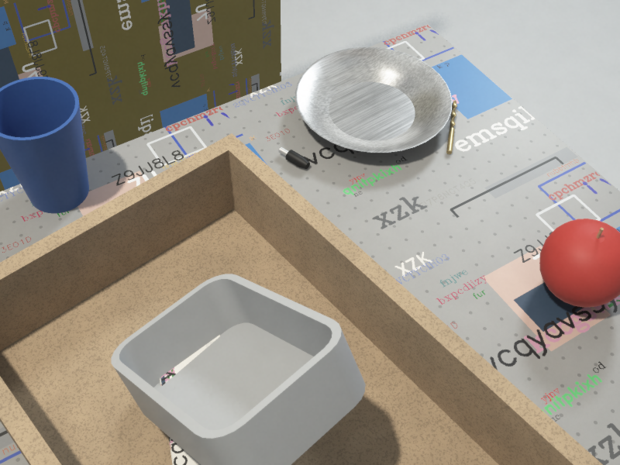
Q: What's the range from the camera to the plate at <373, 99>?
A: 785 mm
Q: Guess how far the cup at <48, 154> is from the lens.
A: 628 mm
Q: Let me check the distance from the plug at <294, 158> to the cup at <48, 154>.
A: 215 mm
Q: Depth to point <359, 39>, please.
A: 1993 mm
